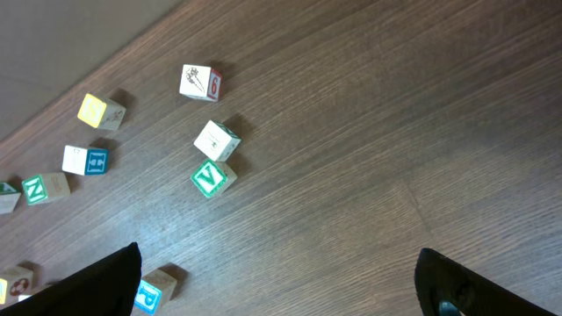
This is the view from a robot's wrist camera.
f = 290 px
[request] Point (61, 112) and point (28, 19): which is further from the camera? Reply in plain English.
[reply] I'd go with point (61, 112).
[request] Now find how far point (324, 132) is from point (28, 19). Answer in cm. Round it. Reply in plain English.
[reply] Somewhere around 29 centimeters.
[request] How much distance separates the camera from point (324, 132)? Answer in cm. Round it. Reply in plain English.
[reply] Approximately 29 centimeters.
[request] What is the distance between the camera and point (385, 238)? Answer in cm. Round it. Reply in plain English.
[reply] That's 28 centimeters.
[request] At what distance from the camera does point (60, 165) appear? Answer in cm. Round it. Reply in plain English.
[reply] About 35 centimeters from the camera.
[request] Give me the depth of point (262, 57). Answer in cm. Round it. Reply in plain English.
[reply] I'd say 30 centimeters.
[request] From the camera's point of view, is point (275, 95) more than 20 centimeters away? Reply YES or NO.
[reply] YES
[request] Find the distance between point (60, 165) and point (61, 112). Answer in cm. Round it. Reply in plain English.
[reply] Close to 7 centimeters.
